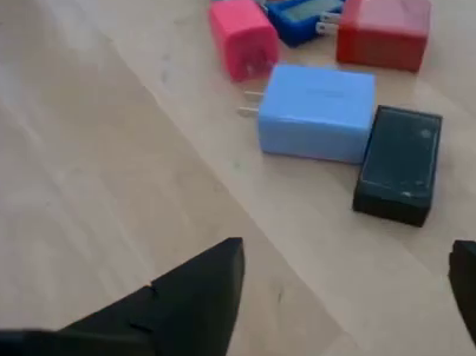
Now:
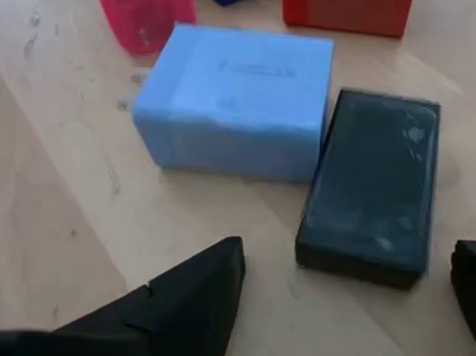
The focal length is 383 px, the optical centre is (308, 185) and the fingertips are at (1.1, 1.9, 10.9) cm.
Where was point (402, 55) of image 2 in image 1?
[419, 84]
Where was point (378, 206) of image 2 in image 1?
[403, 175]
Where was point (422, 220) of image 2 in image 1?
[428, 181]
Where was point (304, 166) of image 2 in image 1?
[356, 153]
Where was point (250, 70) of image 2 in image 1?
[325, 94]
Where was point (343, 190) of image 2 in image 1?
[381, 165]
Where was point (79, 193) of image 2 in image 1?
[215, 167]
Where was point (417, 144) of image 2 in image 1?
[426, 140]
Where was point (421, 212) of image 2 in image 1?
[428, 177]
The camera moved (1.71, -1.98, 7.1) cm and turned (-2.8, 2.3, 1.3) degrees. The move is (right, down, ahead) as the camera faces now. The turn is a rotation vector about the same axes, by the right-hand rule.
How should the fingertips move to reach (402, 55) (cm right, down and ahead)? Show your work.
Match in image 1: (419, 84)
Lens distortion: small
Corrected for the turn = (419, 84) rotated by (2.8, -2.3, -1.3) degrees = (401, 63)
Shift in y = 63 - 55 = 8 px, too small to triangulate
Estimated depth ≈ 16.1 cm
Right of the camera = (x - centre x) * depth / focal length = (402 - 308) * 16.1 / 383 = 4.0 cm
Down from the camera = (y - centre y) * depth / focal length = (55 - 185) * 16.1 / 383 = -5.5 cm
Offset = (right, down, depth) - fingertips = (4.0, -5.5, 16.1) - (1.1, 1.9, 10.9) = (2.9, -7.4, 5.2) cm
Would the fingertips close on that exact spot? no
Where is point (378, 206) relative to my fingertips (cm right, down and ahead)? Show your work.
Match in image 1: (403, 175)
Lens distortion: small
Corrected for the turn = (403, 175) rotated by (2.8, -2.3, -1.3) degrees = (387, 154)
Shift in y = 154 - 206 = -52 px
Pixels from centre = 154 - 185 = -31 px
Depth = (focal length * move down - pixels from centre * move ahead) / shift = (383 * (-1.98) - (-31) * 7.1) / (-52) = (-758.34 - (-220.1)) / (-52) = -538.24 / (-52) = 10.4 cm
Right of the camera = (x - centre x) * depth / focal length = (378 - 308) * 10.4 / 383 = 1.9 cm
Down from the camera = (y - centre y) * depth / focal length = (206 - 185) * 10.4 / 383 = 0.6 cm
Offset = (right, down, depth) - fingertips = (1.9, 0.6, 10.4) - (1.1, 1.9, 10.9) = (0.8, -1.3, -0.5) cm
Would the fingertips close on that exact spot? maybe
